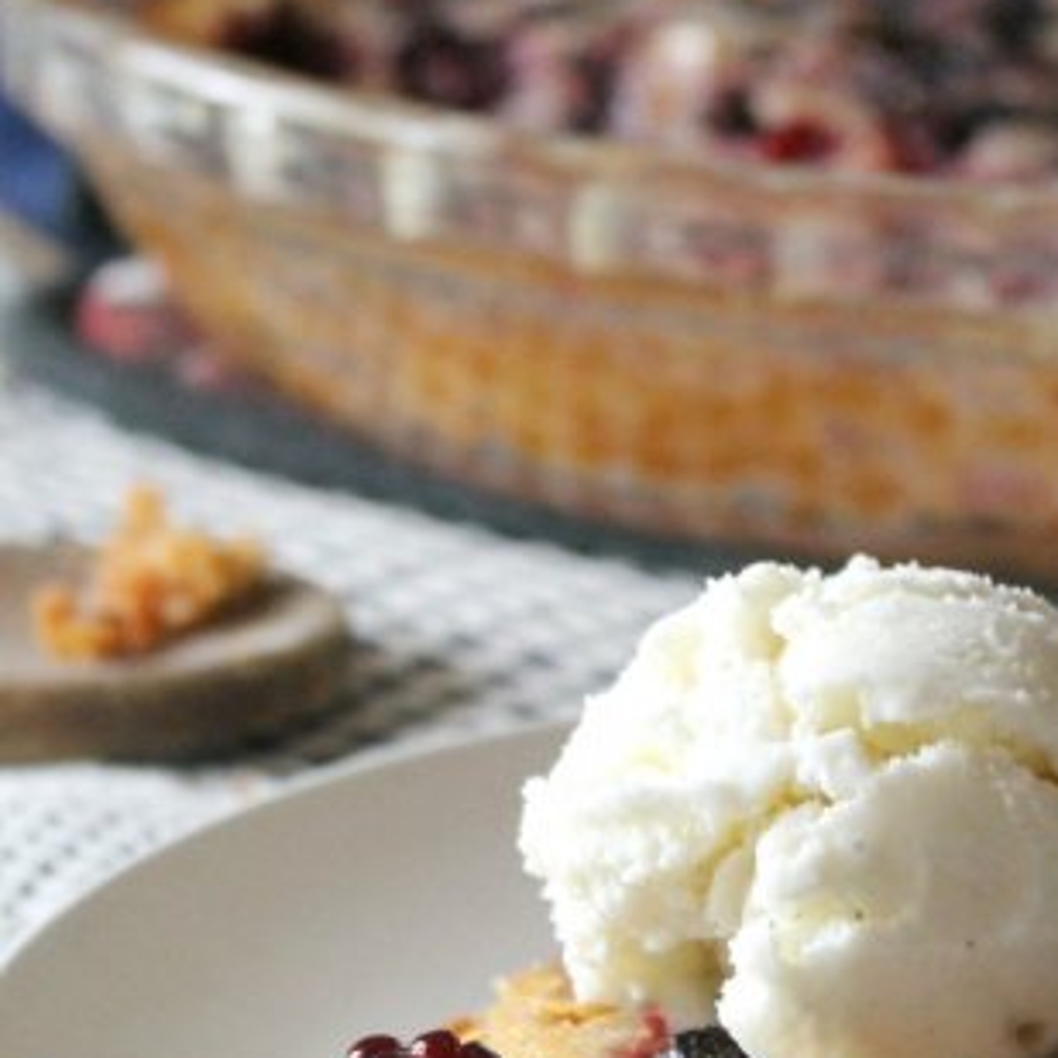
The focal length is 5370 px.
Q1. Length of the scattered crumb @ (145,585) (longest side)? Reply in plain English.
A1. Around 2.8 cm long.

Q2. Which would the camera see as farther away: the scattered crumb @ (145,585) or the scoop of vanilla ice cream? Reply in plain English.
A2. The scattered crumb is further.

Q3. Judging from the image, how far is the scattered crumb @ (145,585) from the scoop of vanilla ice cream @ (863,829)? Reply in plain English.
A3. approx 20.0 cm

